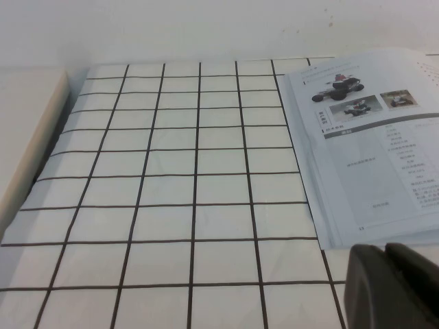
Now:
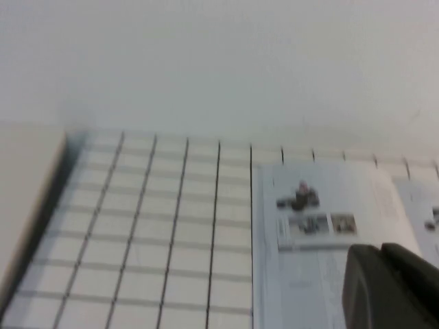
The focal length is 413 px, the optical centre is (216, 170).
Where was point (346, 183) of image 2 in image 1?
[389, 70]
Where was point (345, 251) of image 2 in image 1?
[406, 123]
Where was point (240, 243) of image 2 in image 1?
[277, 140]
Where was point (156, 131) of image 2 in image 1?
[163, 49]
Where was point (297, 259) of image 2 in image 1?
[350, 140]
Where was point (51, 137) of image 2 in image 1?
[49, 79]
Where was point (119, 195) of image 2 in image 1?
[130, 116]
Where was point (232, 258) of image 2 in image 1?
[270, 153]
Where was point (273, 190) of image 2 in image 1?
[306, 89]
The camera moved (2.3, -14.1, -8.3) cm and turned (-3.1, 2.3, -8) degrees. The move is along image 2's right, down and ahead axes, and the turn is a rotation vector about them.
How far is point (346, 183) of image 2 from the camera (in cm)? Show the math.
In image 1: (389, 70)
Lens distortion: small
Without the rotation = (389, 70) rotated by (3.1, -2.3, 8) degrees = (386, 72)
Parallax in y = 72 - 183 = -111 px
Pixels from centre = 72 - 170 = -98 px
Depth = (focal length × move down - pixels from centre × move ahead) / parallax = (413 × (-14.1) - (-98) × (-8.3)) / (-111) = (-5823.3 - 813.4) / (-111) = -6636.7 / (-111) = 59.8 cm
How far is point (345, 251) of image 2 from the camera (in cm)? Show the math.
In image 1: (406, 123)
Lens distortion: small
Without the rotation = (406, 123) rotated by (3.1, -2.3, 8) degrees = (393, 127)
Parallax in y = 127 - 251 = -124 px
Pixels from centre = 127 - 170 = -43 px
Depth = (focal length × move down - pixels from centre × move ahead) / parallax = (413 × (-14.1) - (-43) × (-8.3)) / (-124) = (-5823.3 - 356.9) / (-124) = -6180.2 / (-124) = 49.8 cm
